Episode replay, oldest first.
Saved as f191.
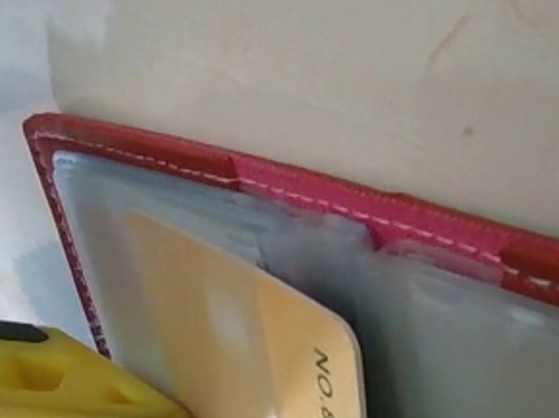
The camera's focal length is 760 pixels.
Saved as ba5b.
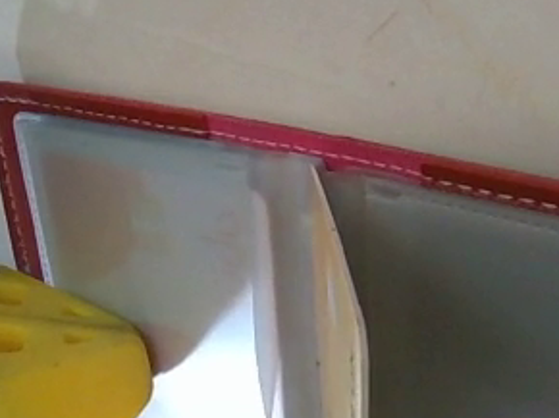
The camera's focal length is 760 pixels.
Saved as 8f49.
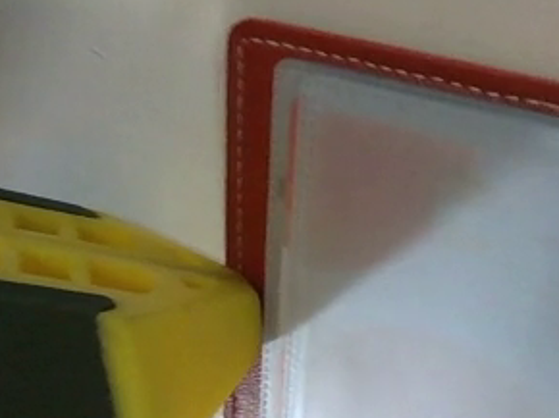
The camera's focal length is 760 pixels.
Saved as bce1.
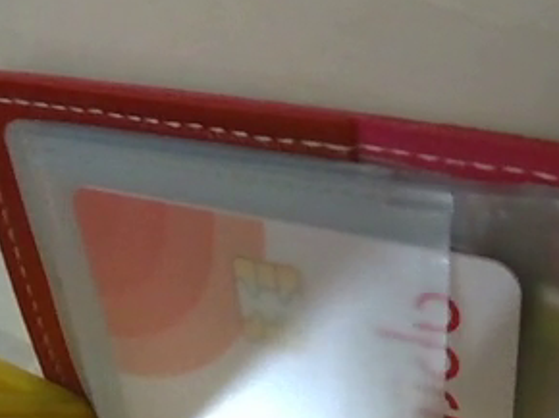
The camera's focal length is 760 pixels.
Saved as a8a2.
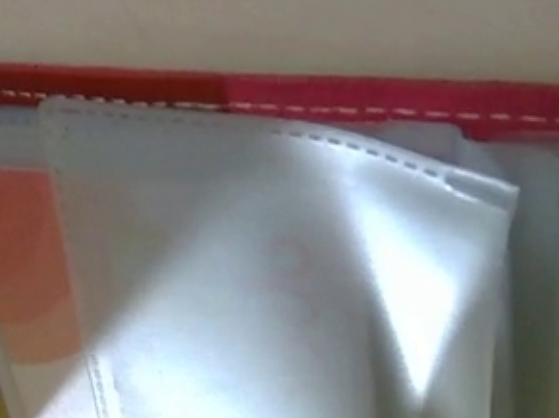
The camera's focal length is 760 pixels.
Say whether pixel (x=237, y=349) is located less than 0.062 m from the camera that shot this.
No.

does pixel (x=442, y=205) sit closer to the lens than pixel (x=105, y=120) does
Yes.

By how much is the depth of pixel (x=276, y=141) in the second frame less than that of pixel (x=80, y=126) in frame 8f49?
0.050 m.

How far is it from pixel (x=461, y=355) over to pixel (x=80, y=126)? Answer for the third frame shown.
0.101 m.

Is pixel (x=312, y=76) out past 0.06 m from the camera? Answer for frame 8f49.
Yes.

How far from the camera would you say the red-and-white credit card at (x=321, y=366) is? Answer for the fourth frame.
0.084 m.

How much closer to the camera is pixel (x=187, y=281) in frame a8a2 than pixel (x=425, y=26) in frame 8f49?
0.026 m.

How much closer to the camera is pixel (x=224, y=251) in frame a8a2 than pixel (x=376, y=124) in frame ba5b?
0.027 m.

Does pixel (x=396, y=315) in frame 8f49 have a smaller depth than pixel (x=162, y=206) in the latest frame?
No.

